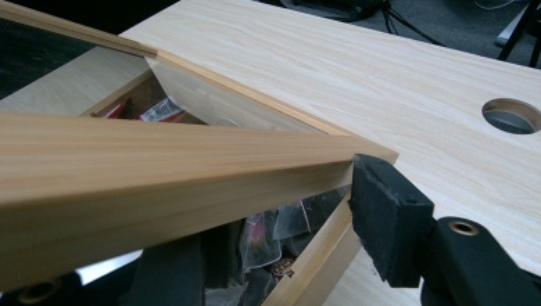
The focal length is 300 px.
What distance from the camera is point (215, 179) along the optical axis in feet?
0.208

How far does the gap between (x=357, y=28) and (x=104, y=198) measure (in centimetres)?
43.9

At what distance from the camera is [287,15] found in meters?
0.466

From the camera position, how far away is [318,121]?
200 mm

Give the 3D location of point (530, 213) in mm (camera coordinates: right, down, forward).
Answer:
(194, 45, 221)

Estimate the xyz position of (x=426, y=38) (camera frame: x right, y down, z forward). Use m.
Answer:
(0.743, -0.548, 1.429)

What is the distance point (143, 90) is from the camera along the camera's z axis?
27.2cm

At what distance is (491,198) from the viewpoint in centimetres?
23.3

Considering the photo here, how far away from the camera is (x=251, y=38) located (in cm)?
43.7

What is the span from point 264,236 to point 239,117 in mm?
97

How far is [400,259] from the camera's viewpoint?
7.3cm

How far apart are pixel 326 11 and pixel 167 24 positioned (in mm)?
1384

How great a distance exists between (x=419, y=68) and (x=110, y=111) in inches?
12.80

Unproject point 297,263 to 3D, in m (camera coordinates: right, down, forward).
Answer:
(0.013, 0.054, 0.146)

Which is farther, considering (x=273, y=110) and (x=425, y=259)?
(x=273, y=110)

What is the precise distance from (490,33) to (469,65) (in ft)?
4.543

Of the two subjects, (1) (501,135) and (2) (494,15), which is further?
(2) (494,15)

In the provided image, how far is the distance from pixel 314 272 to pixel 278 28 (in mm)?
386

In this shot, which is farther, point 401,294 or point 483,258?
point 401,294

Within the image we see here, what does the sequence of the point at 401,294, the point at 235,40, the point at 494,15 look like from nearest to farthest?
the point at 401,294 → the point at 235,40 → the point at 494,15

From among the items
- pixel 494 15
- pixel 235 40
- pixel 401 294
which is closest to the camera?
pixel 401 294

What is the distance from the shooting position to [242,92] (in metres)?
0.230

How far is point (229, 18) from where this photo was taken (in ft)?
1.597
